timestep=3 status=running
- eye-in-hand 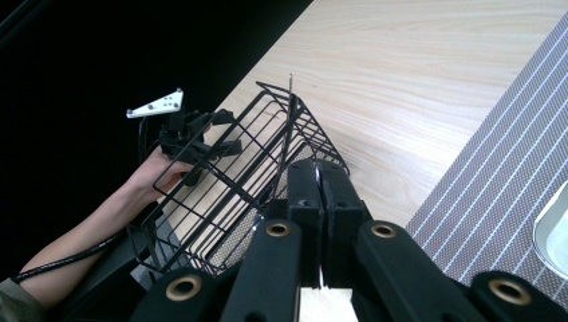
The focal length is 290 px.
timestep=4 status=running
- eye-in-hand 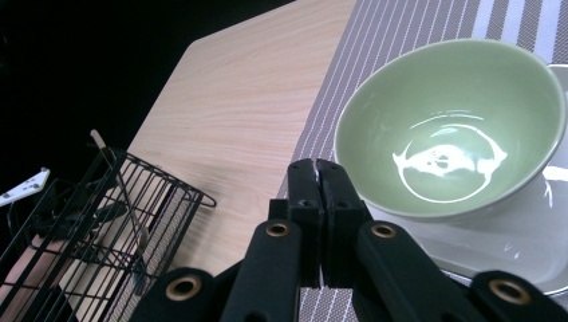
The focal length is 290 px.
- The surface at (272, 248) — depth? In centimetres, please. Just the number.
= 6.3
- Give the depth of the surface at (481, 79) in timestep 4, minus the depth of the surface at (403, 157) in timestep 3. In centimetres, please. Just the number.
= -14.6
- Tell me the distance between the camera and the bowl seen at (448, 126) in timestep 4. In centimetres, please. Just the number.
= 21.7
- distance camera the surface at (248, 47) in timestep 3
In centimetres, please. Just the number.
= 120.9
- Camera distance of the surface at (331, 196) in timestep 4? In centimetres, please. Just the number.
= 8.3
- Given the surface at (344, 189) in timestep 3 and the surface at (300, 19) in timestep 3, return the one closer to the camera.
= surface at (344, 189) in timestep 3
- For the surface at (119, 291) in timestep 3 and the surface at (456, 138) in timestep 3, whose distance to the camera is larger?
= surface at (119, 291) in timestep 3
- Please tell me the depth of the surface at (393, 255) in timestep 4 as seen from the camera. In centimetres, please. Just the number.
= 6.0
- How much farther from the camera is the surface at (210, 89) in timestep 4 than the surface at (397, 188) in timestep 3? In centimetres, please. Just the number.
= 21.9
